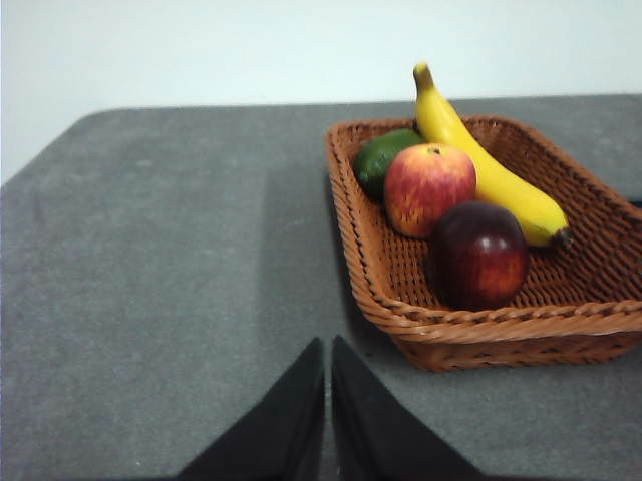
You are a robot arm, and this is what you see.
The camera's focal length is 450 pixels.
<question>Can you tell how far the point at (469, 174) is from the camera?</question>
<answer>33.3 cm</answer>
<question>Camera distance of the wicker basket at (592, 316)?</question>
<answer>21.6 cm</answer>
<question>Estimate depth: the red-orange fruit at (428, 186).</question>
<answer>32.5 cm</answer>
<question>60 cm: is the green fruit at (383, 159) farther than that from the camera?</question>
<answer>no</answer>
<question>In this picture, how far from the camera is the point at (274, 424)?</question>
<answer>8.0 cm</answer>
